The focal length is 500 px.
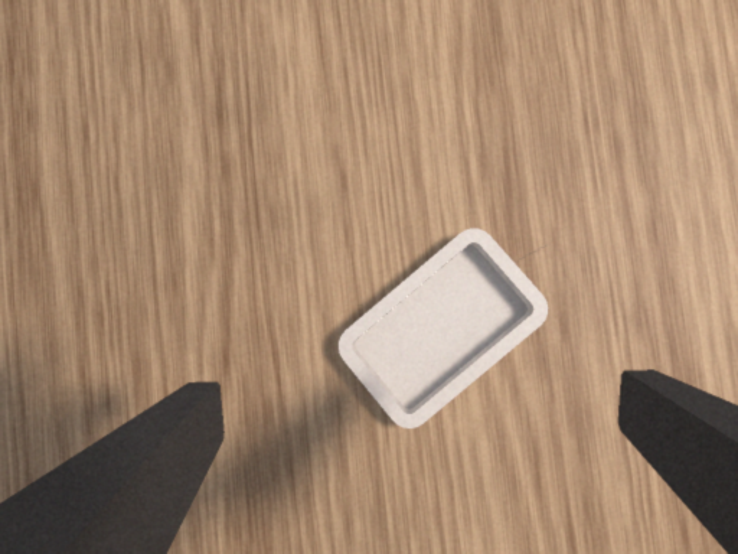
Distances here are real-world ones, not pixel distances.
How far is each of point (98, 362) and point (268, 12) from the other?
0.676ft

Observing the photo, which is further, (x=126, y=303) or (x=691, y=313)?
(x=126, y=303)

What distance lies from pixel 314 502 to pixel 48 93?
0.858 ft

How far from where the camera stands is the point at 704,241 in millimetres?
241

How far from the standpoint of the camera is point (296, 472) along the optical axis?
25.2cm

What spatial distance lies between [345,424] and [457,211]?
121 millimetres

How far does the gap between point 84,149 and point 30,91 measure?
0.046 meters

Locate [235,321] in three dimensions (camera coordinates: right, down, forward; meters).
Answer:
(-0.069, 0.023, 0.259)

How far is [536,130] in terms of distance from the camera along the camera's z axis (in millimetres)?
251

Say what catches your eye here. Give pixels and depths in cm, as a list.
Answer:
- tray (443, 328): 24.7 cm

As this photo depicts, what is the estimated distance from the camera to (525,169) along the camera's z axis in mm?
251

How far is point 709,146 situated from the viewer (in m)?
0.244

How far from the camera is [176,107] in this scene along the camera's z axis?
10.59 inches

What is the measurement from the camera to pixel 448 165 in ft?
0.834

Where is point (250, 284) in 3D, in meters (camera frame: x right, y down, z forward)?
(-0.061, 0.004, 0.260)

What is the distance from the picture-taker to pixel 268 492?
25.2 cm

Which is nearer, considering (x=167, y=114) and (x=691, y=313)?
(x=691, y=313)
